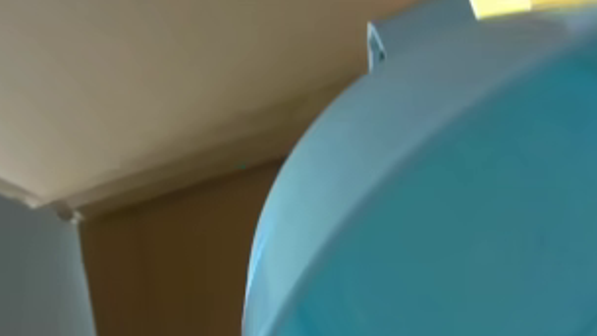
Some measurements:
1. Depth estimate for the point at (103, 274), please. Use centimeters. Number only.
145.4
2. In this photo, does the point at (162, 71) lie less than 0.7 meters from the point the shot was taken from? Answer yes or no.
no
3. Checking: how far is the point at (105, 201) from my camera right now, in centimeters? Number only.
147.6
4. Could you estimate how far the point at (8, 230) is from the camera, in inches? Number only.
122.2
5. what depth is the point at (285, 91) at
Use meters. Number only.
1.210
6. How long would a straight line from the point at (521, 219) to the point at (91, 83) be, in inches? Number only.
35.8
